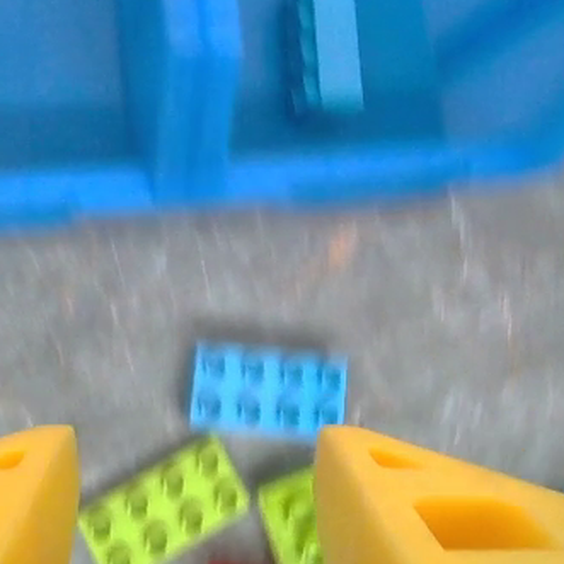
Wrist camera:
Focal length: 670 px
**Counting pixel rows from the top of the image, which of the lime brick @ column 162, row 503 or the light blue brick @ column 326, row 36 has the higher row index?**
The lime brick

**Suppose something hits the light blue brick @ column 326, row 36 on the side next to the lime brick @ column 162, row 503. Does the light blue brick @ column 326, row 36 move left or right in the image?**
Right

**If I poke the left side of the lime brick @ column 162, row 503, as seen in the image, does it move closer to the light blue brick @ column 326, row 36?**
Yes

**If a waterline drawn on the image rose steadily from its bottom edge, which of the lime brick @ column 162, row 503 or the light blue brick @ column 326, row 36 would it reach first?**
The lime brick

